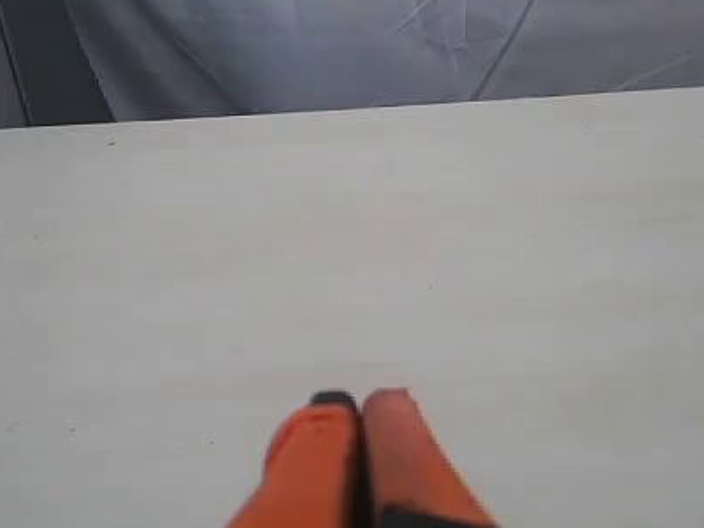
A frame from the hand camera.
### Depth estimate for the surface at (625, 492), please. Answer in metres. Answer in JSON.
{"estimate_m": 0.348}

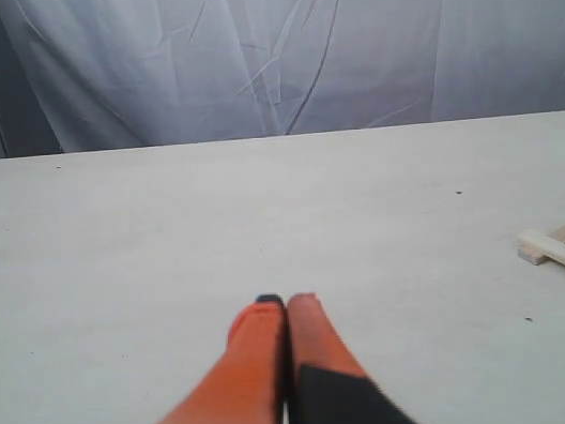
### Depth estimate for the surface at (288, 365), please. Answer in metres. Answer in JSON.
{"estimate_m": 0.101}

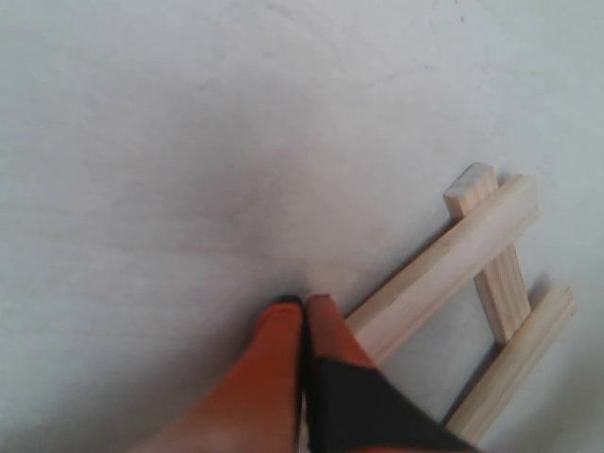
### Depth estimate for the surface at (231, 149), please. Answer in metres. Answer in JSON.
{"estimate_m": 0.102}

